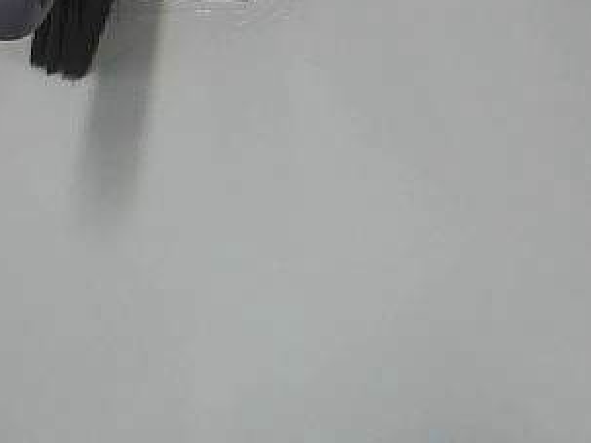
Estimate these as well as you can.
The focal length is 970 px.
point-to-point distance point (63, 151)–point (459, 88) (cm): 22.9
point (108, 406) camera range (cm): 39.5
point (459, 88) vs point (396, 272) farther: point (459, 88)
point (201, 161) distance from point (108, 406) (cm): 15.5
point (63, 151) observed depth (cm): 49.1
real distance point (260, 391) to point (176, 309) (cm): 5.5
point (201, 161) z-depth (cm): 50.2
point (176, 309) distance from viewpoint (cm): 43.5
